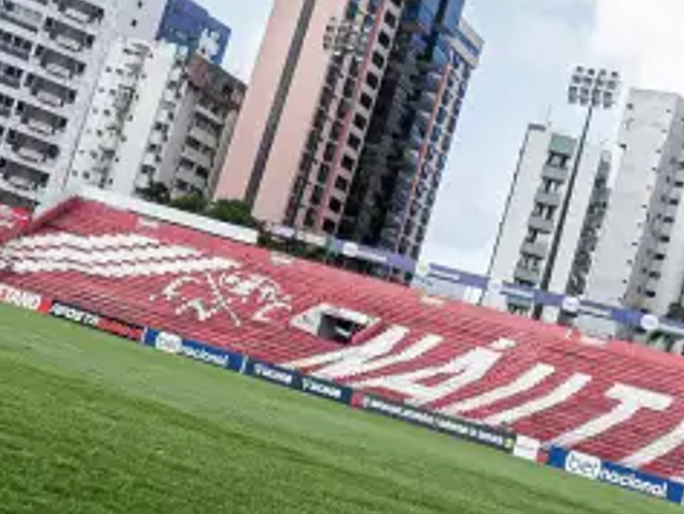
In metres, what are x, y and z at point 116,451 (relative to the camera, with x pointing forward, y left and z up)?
(6.45, 1.30, -1.14)

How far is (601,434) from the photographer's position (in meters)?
27.3

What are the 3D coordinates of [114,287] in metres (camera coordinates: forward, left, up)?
(35.05, 7.09, -1.01)

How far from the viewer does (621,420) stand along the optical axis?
1111 inches

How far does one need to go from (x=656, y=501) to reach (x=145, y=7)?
6778 centimetres

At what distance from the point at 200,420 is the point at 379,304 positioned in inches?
968

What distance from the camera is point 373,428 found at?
1963cm

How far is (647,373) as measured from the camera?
31.0 meters

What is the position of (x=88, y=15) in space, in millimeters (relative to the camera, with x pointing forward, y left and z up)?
(73609, 16275, 15359)

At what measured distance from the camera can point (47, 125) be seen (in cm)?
7300

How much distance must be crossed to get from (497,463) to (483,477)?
5.52m

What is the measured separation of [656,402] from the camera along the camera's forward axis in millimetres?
29274

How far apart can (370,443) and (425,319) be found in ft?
62.9

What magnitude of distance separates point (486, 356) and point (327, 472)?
23.0 m

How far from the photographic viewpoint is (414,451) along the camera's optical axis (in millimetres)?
16135

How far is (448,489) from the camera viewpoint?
10862mm

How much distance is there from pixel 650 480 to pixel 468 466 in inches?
353

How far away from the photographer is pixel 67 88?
73451mm
